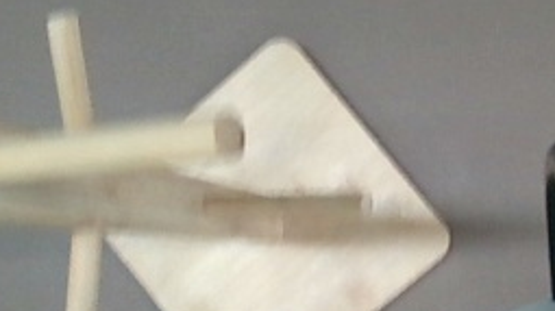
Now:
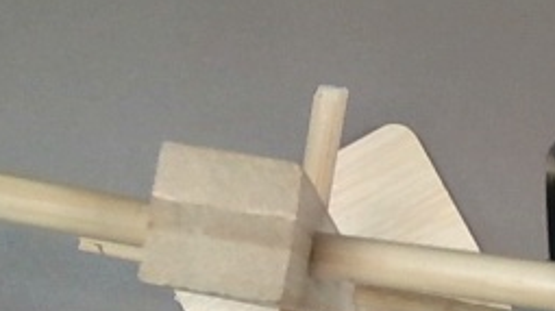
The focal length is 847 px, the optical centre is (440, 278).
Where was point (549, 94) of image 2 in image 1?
out of view
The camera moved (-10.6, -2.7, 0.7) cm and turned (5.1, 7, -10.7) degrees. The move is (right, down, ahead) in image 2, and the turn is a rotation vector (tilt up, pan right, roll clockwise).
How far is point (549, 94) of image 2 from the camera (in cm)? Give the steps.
Match in image 1: out of view, so can't triangulate
Depth by eye ≈ 49.6 cm
